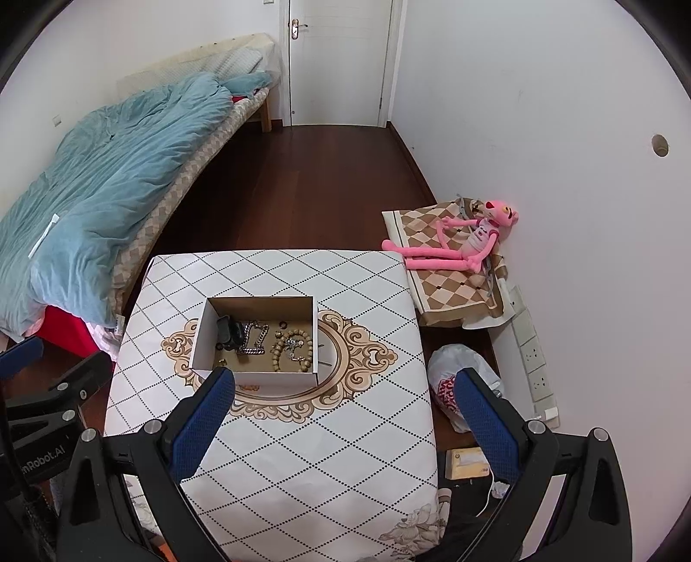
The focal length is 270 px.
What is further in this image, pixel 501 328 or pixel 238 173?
pixel 238 173

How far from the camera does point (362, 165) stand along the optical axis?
1637 mm

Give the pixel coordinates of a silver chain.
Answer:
[255,337]

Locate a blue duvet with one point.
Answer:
(99, 186)

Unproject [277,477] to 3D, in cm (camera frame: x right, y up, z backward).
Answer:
(-9.4, -26.0, -30.3)

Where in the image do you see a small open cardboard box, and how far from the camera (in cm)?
(201, 342), 35.5 cm

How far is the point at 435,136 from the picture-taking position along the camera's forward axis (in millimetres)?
1202

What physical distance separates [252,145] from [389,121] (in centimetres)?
124.0

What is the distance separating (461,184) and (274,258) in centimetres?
91.2

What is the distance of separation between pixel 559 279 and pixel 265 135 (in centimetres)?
230.3

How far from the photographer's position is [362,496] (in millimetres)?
294

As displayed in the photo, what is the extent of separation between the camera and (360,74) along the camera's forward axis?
5.451 ft

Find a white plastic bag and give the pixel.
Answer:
[454, 389]

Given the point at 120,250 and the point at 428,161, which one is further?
the point at 428,161

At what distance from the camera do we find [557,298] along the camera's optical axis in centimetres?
52.5

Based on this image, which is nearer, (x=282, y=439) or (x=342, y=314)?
(x=282, y=439)

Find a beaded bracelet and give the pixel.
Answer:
(308,350)

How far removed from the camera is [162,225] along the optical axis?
0.661 m

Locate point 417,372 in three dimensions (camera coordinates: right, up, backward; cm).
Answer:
(11.9, -12.7, -40.8)

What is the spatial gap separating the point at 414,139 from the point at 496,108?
95.8cm

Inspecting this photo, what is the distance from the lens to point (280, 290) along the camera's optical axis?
1.590ft

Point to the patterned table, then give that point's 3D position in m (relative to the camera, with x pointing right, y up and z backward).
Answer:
(302, 467), at (-0.058, -0.245, -0.315)

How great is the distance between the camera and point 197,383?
0.372m
